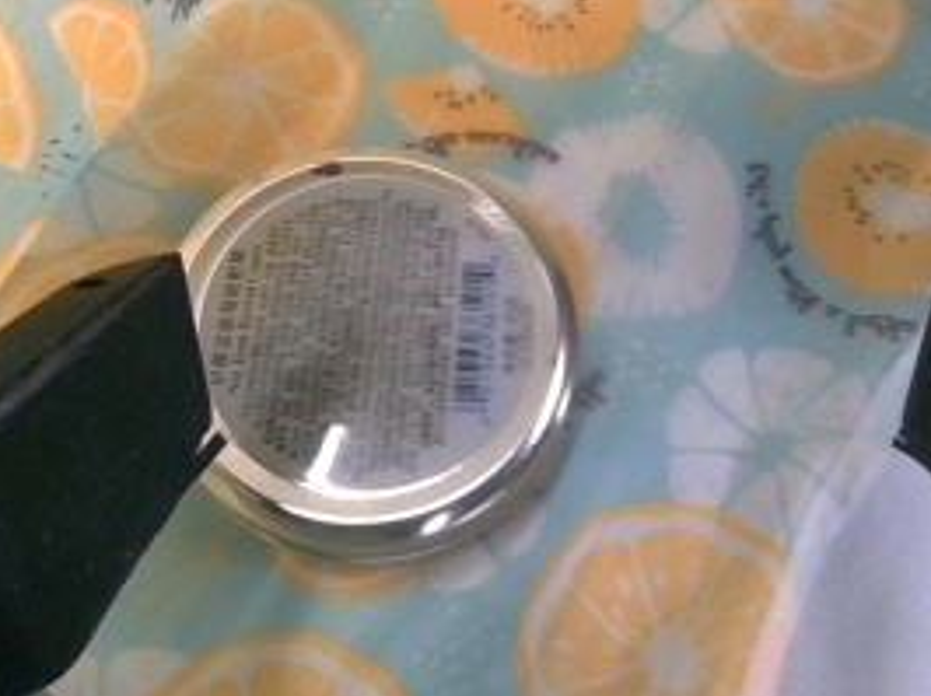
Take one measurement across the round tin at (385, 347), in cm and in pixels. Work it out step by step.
True span ≈ 6.9 cm
Endpoints: (357, 153), (415, 554)
Apparent span = √((415 - 357)² + (554 - 153)²) = 405 px
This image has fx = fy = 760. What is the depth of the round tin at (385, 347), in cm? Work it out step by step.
Depth = focal length × true span / apparent span = 760 × 6.9 / 405 = 12.9 cm
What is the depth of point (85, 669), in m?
0.122
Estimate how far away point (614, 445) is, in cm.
14.3
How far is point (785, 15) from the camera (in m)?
0.179
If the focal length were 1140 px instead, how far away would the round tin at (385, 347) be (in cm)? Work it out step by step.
Depth = focal length × true span / apparent span = 1140 × 6.9 / 405 = 19.4 cm
